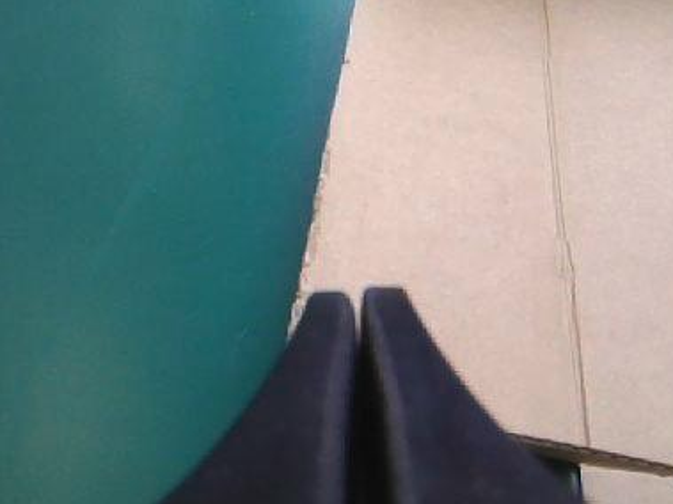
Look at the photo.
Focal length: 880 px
Prompt: Approach-axis distance from fingertips to the box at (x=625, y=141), please.
Response: 0.264 meters.

Prompt: distance left right from fingers to the box?
Response: 0.125 meters right.

